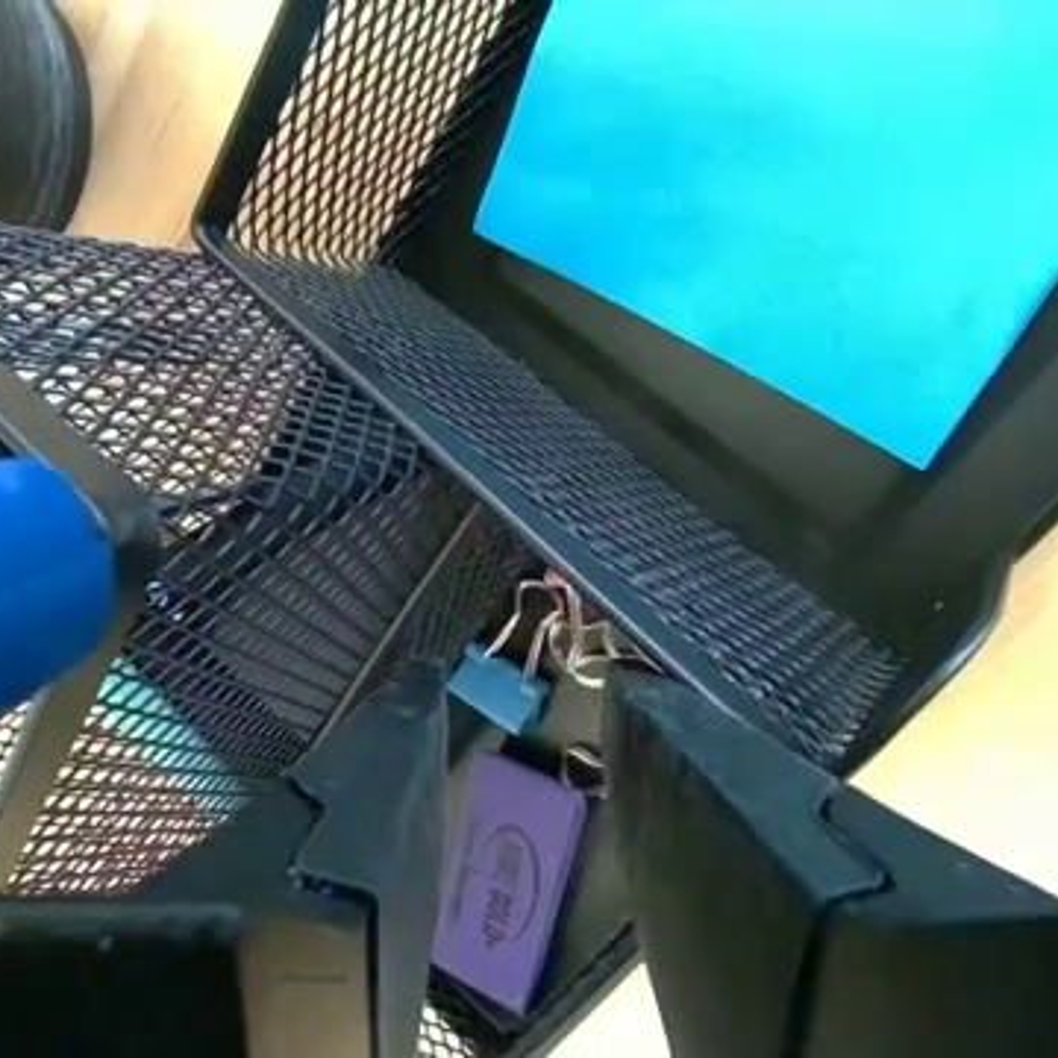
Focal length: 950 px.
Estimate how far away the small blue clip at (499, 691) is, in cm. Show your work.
Real size: about 1.6 cm
Opposite edges: (459, 668), (540, 715)
Size in the image = sqrt((540 - 459)^2 + (715 - 668)^2) = 94 px
Distance from the camera = focal length * real size / size in the image = 950 * 1.6 / 94 = 16.2 cm
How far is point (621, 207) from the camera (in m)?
0.134
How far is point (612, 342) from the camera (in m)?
0.142
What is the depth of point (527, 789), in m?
0.160
